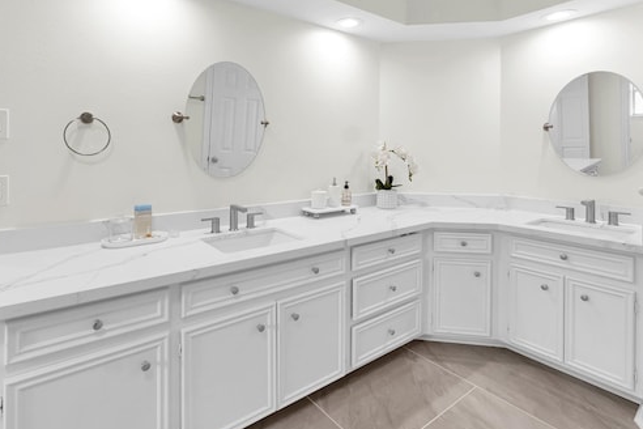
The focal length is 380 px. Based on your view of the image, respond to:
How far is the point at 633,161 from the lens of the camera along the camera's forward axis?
2378 mm

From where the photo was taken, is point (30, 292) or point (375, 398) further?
point (375, 398)

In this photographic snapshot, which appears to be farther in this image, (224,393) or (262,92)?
(262,92)

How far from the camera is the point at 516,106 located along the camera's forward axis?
9.26 ft

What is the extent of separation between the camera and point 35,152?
1.56 metres

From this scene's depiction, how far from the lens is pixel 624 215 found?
7.90 feet

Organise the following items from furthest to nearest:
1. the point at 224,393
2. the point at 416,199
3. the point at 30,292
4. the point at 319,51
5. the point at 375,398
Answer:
the point at 416,199 > the point at 319,51 > the point at 375,398 > the point at 224,393 > the point at 30,292

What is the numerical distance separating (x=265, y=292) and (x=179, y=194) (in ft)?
2.57

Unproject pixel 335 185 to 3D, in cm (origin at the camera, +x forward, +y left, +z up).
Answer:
(269, -9, 22)

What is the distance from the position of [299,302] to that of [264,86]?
1344 mm

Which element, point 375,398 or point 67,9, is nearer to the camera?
point 67,9

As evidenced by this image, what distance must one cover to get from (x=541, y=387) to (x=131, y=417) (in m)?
2.05

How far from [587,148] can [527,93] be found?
0.55 metres

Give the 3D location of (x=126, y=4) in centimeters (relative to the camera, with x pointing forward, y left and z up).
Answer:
(172, 95, 102)

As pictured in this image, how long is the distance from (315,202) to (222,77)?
0.96 m

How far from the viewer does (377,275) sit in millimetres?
2132

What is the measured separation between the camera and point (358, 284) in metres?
2.03

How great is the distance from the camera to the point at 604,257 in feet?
6.63

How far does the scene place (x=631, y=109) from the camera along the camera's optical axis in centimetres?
236

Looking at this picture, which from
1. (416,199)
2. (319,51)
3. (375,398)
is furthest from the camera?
(416,199)

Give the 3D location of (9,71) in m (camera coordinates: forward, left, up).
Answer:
(1.47, 1.31, 0.60)

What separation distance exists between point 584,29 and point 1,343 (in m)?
3.37

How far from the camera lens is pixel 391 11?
251 centimetres
